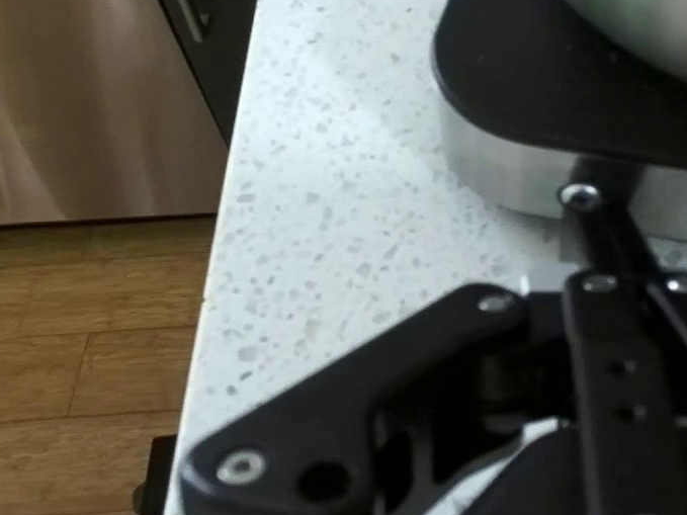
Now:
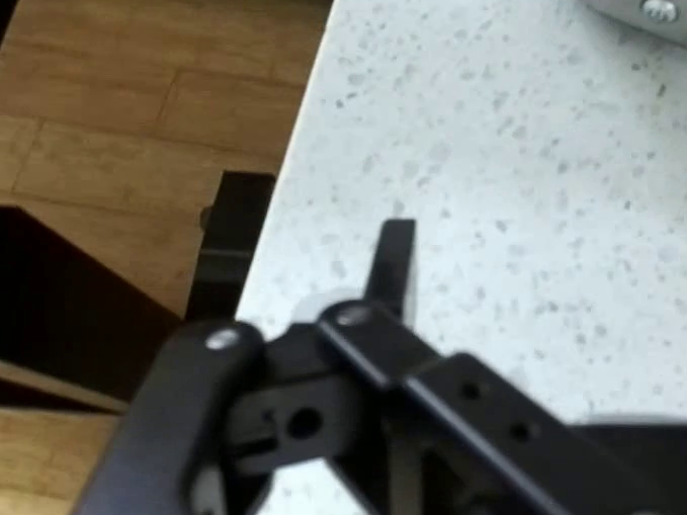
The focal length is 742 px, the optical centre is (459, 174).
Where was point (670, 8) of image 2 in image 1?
[591, 192]
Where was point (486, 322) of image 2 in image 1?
out of view
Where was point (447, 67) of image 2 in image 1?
[355, 310]
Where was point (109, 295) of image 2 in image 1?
out of view
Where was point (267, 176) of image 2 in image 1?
hidden
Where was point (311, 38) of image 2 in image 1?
hidden
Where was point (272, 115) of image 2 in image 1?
hidden
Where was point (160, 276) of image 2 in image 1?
out of view
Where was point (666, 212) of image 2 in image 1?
hidden
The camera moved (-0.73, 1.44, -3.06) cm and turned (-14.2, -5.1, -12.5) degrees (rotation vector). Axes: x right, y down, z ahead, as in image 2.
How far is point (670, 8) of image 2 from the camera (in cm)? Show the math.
In image 1: (591, 192)
Lens distortion: small
With the camera's turn undone = (591, 192) rotated by (14.2, 5.1, 12.5) degrees = (677, 42)
Disparity in y = 42 − 8 = 34 px
Pixels from centre = 42 − 174 = -132 px
Depth = (focal length × move down − pixels from centre × move ahead) / disparity = (742 × 1.44 − (-132) × (-3.06)) / 34 = (1068.48 − 403.92) / 34 = 664.56 / 34 = 19.5 cm
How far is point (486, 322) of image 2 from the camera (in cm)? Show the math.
In image 1: out of view, so can't triangulate
Depth ≈ 18.1 cm
